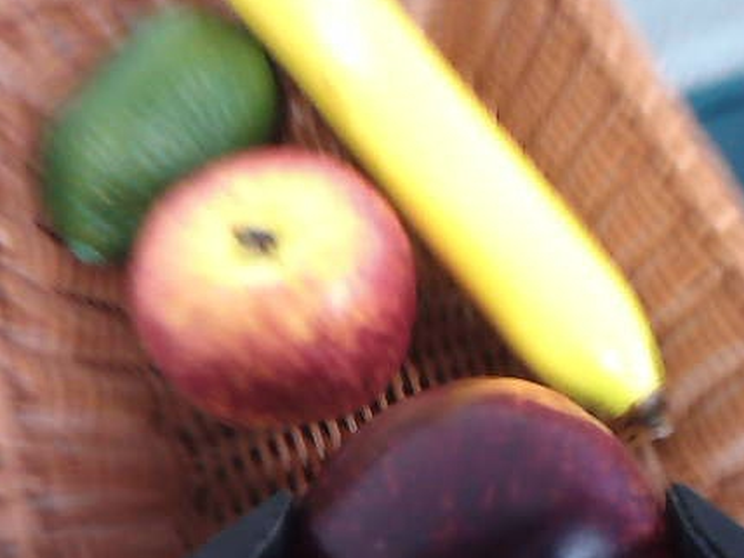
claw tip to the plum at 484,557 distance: 0.8 in
